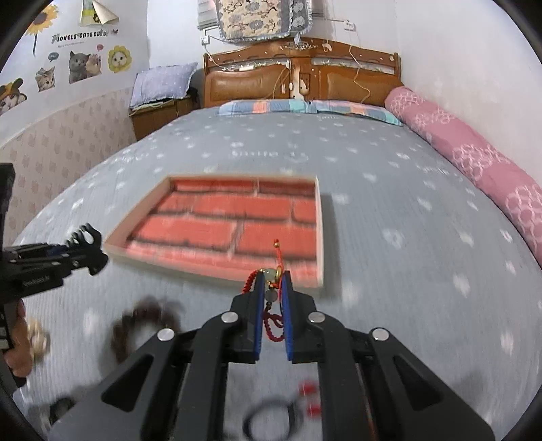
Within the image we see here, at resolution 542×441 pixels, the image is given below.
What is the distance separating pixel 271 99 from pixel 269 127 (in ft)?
2.334

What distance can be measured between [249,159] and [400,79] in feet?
5.874

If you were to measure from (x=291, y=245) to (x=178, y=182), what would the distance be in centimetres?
30.8

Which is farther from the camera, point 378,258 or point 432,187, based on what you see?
point 432,187

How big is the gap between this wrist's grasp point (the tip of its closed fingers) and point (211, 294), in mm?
138

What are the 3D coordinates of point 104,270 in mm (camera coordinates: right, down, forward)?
(-275, 78, 256)

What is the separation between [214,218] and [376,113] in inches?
53.27

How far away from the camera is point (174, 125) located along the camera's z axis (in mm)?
1161

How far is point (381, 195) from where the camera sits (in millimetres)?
399

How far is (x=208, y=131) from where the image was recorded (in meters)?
0.914

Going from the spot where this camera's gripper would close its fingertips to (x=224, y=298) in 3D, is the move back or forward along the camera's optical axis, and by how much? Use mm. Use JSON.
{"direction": "forward", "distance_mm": 101}

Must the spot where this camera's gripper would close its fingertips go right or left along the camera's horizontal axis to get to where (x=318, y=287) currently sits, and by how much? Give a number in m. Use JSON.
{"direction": "right", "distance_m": 0.048}

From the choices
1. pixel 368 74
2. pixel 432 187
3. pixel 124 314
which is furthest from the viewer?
pixel 368 74

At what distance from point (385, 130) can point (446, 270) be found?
98.8cm

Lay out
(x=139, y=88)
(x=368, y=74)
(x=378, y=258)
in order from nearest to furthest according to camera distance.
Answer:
(x=378, y=258)
(x=368, y=74)
(x=139, y=88)

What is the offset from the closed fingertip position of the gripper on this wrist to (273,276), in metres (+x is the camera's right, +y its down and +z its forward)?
(0.000, -0.002, 0.001)

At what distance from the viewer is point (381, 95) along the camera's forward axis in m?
1.303

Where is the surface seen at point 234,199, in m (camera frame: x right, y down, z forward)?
(-0.071, -0.045, 0.395)

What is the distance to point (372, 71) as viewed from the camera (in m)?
1.306

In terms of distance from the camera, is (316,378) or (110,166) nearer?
(316,378)

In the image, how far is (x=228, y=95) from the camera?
5.094 ft

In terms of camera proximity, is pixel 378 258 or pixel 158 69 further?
pixel 158 69

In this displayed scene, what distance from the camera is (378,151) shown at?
2.089ft

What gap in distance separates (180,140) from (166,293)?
0.789 meters

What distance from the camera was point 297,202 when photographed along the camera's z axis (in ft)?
1.250

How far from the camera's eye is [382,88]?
128.1cm

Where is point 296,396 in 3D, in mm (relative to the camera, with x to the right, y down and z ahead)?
(23, 159, 141)
